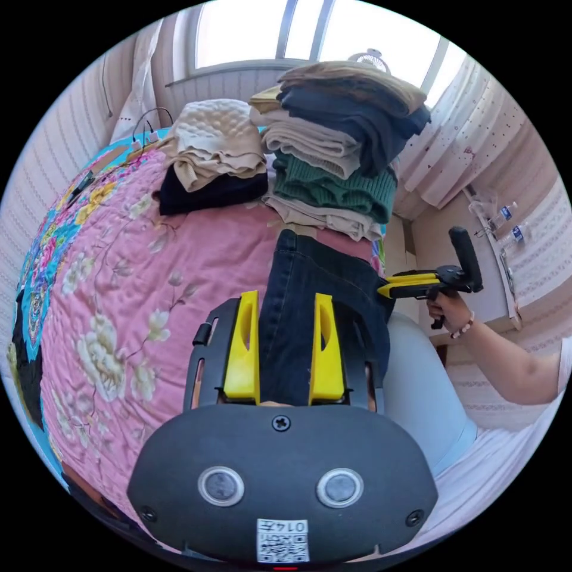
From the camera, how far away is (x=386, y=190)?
32.4 cm

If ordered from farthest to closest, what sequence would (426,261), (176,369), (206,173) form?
(426,261) > (206,173) > (176,369)

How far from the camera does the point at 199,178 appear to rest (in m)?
0.330

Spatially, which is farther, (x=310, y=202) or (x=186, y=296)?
(x=310, y=202)

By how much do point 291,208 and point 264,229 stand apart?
0.092m

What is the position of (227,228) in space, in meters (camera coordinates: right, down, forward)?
(-0.147, -0.154, 0.373)

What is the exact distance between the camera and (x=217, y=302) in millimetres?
297

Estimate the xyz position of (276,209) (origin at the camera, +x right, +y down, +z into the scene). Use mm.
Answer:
(-32, -217, 408)

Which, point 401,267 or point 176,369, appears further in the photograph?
point 401,267

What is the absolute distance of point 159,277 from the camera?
0.312m

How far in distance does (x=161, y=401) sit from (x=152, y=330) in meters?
0.144

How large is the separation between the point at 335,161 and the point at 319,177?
0.055m

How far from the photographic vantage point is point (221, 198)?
0.371 metres

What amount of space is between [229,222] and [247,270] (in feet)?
0.478

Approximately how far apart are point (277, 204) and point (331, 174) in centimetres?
15.5

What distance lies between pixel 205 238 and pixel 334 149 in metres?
0.358

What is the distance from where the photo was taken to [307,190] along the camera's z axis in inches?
14.77

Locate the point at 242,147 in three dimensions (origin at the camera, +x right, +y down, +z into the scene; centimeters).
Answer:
(-12.6, -39.6, 34.7)

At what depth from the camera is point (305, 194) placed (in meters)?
0.381

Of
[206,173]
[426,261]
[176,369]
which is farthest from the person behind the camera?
[426,261]

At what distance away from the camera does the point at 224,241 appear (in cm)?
36.0

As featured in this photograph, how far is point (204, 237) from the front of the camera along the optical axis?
357mm

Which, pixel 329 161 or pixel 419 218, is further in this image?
pixel 419 218
